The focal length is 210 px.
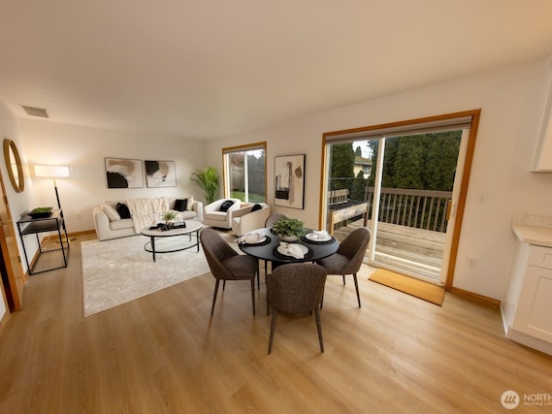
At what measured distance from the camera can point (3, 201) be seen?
235cm

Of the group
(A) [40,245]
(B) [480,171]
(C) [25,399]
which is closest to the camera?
(C) [25,399]

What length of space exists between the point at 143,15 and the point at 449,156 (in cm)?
377

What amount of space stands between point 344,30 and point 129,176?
5.57 meters

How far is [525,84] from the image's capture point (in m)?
1.88

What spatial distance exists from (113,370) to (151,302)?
0.83 metres

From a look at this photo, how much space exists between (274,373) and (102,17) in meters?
2.73

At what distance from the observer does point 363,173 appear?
333 cm

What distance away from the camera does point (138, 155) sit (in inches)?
209

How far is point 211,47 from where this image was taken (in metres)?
1.72

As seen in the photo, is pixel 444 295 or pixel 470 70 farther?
pixel 444 295

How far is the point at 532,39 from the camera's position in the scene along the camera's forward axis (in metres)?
1.56

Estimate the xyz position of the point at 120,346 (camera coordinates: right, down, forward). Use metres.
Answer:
(-1.28, 1.15, 1.74)

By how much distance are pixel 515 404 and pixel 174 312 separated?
8.91 ft

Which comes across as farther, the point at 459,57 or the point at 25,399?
the point at 459,57

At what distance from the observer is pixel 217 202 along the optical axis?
210 inches

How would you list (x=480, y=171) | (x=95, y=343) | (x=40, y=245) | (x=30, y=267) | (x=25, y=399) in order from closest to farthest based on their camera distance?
(x=25, y=399)
(x=95, y=343)
(x=480, y=171)
(x=30, y=267)
(x=40, y=245)

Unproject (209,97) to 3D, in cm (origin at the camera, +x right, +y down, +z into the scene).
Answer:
(-91, -150, 283)

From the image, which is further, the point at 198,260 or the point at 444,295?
the point at 198,260

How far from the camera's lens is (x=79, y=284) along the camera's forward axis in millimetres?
2682

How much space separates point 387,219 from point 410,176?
969 millimetres

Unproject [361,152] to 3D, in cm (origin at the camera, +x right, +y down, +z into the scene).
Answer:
(135, -86, 322)

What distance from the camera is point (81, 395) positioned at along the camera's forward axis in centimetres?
137
